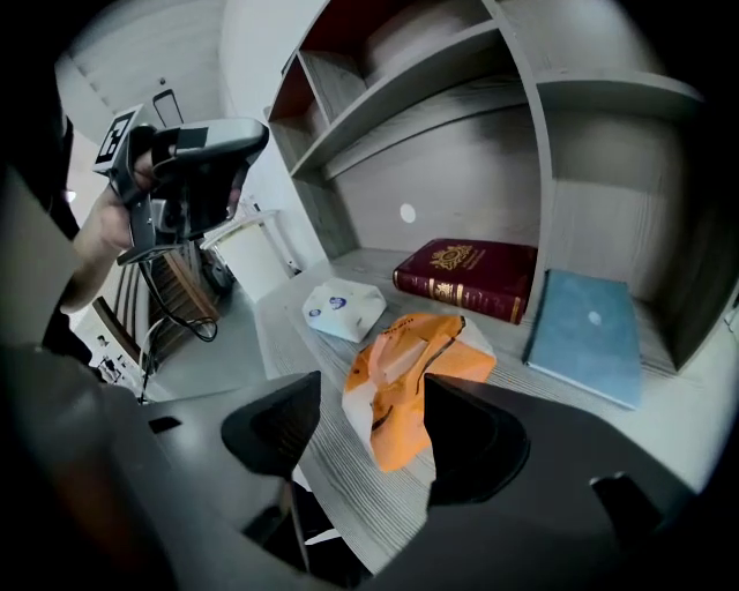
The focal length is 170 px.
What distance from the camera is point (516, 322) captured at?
7.26 inches

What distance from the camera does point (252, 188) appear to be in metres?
1.13

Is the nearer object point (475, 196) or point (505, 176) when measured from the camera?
point (505, 176)

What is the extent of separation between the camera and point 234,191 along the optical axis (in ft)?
0.44

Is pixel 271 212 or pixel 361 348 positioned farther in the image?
pixel 271 212

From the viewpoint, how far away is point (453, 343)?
150mm

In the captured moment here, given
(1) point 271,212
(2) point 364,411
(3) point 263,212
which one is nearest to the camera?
(2) point 364,411

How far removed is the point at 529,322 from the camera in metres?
0.18

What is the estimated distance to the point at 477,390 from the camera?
6.7cm

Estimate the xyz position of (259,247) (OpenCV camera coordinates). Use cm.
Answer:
(-66.3, -27.4, 93.6)

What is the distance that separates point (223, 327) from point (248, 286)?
179.4cm

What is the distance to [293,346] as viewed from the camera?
0.31 meters

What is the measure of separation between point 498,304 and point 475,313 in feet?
0.14

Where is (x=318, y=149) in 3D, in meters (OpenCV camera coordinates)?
(-0.118, -0.336, 0.331)

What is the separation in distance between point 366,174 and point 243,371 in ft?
5.58

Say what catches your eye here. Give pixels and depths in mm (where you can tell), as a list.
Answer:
- dark red book (468, 274): 243 mm
- blue book (586, 333)
- orange-and-white soft pack (415, 381): 131 mm

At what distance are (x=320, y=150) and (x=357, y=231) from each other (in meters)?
0.32

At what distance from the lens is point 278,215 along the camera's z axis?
1352 millimetres
